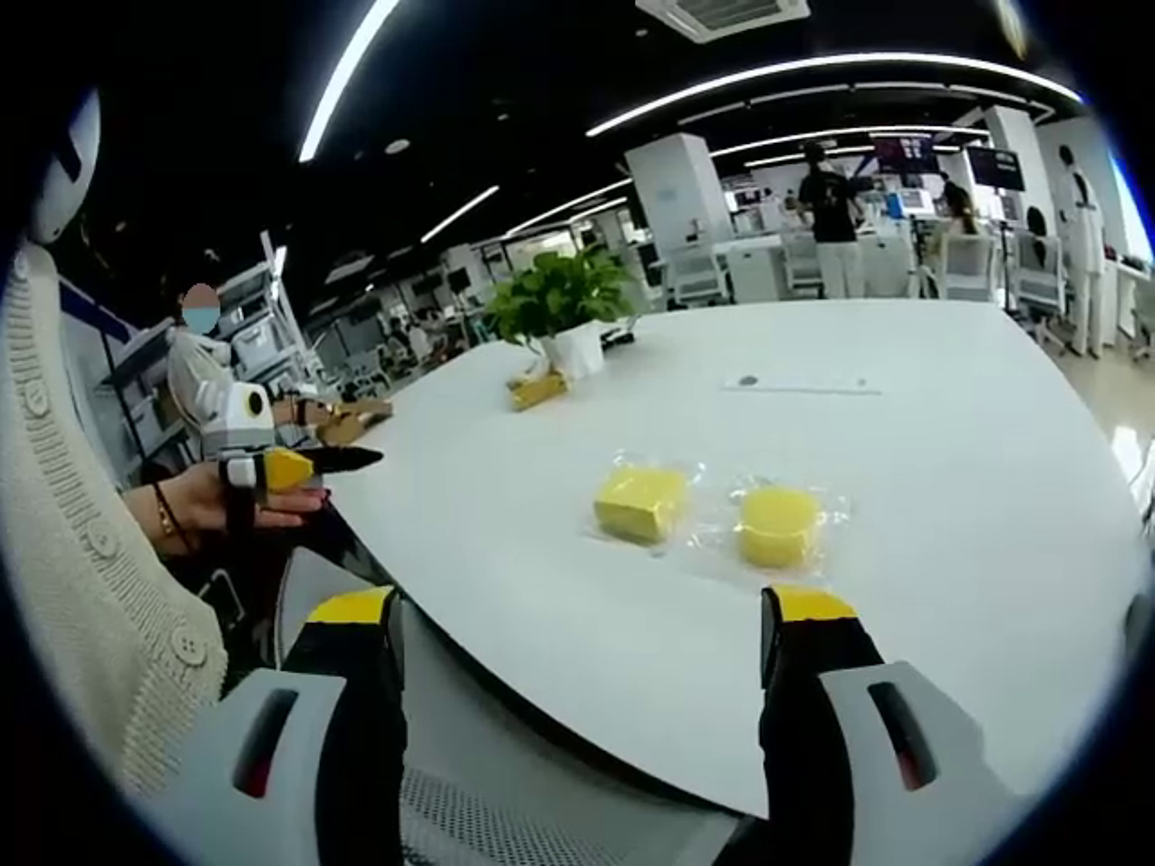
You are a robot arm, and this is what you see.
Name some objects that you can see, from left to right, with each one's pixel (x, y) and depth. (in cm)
computer monitor: [457, 278]; 544.7 cm
yellow box: [527, 394]; 87.0 cm
green potted plant: [558, 304]; 78.0 cm
yellow box: [637, 504]; 39.4 cm
white office chair: [692, 273]; 327.2 cm
yellow box: [778, 525]; 29.9 cm
white office chair: [800, 249]; 249.4 cm

